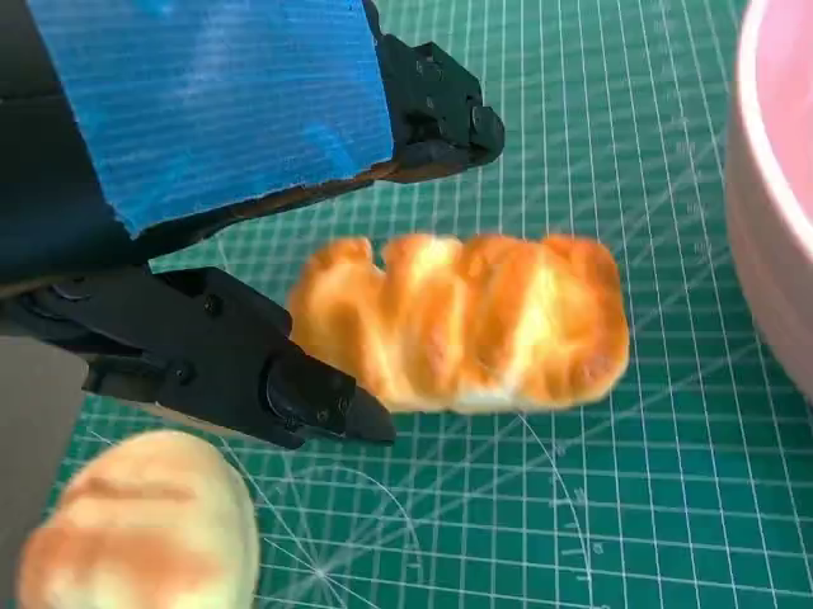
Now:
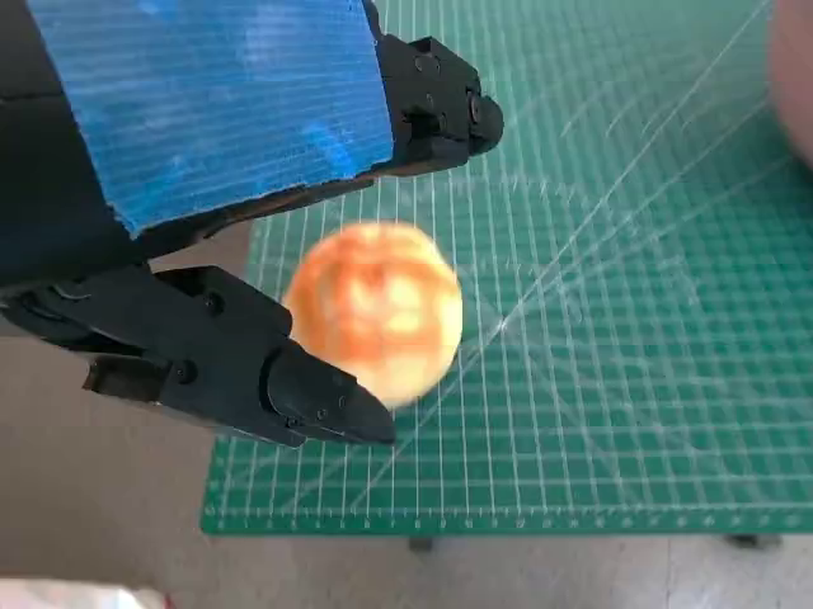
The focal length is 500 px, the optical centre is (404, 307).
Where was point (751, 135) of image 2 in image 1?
[727, 284]
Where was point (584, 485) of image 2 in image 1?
out of view
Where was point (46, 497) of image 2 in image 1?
out of view
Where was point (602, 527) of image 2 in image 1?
out of view
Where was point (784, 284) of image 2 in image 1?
[729, 567]
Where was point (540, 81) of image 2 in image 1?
[449, 192]
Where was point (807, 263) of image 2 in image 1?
[775, 530]
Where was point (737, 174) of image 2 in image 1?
[692, 353]
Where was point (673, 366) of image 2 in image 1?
out of view
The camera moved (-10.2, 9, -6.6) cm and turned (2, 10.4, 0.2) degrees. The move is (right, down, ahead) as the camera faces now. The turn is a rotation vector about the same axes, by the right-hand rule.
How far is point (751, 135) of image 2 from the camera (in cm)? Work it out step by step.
Match in image 1: (727, 284)
Lens distortion: small
Corrected for the turn = (727, 284) rotated by (-2, -10.4, -0.2) degrees = (610, 302)
Shift in y = 302 − 135 = 167 px
Pixels from centre = 302 − 307 = -5 px
Depth = (focal length × move down − pixels from centre × move ahead) ÷ shift = (500 × 9 − (-5) × (-6.6)) ÷ 167 = (4500 − 33) ÷ 167 = 4467 ÷ 167 = 26.7 cm
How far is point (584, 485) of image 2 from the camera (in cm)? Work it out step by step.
Match in image 1: out of view, so can't triangulate
Depth by eye ≈ 18.6 cm
